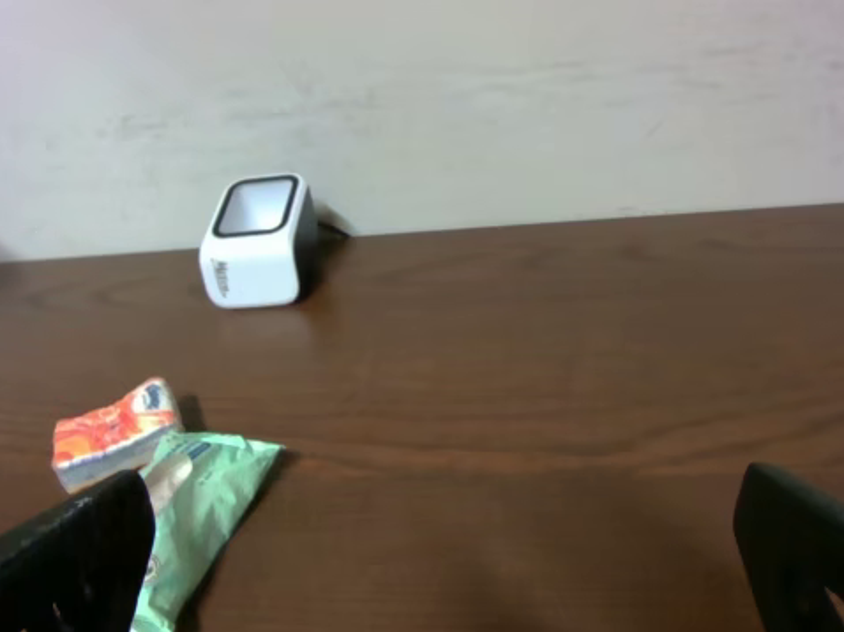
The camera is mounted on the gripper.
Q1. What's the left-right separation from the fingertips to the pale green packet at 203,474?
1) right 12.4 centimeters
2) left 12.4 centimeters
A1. 2

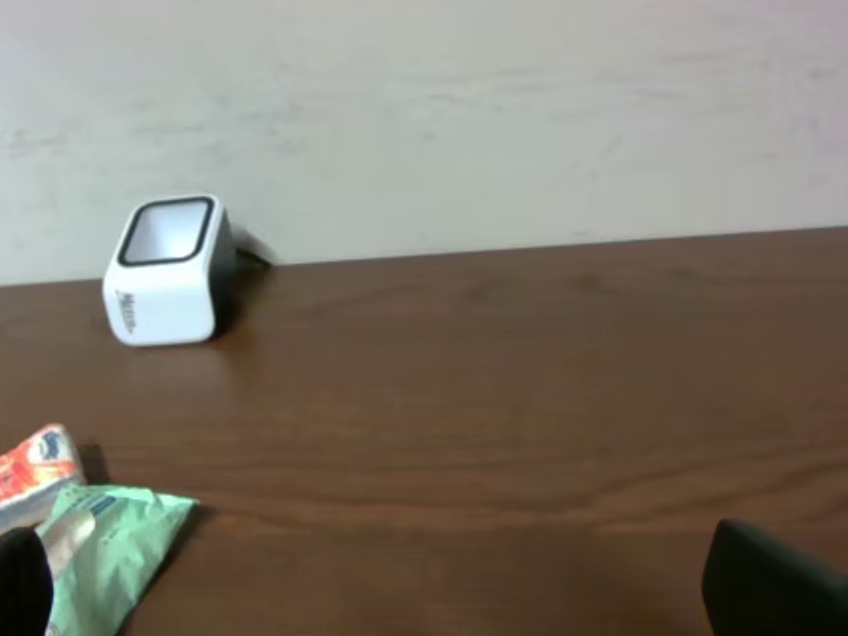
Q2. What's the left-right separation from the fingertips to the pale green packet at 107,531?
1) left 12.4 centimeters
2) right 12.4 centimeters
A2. 1

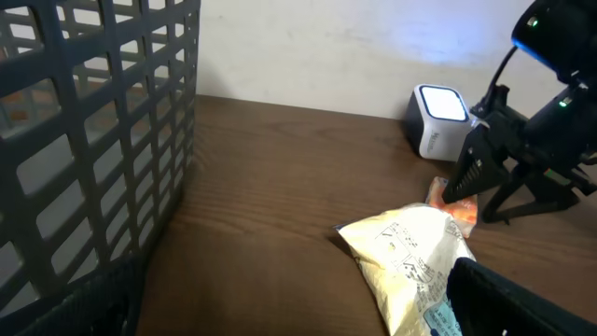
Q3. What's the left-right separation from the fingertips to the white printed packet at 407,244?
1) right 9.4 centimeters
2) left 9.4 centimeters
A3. 1

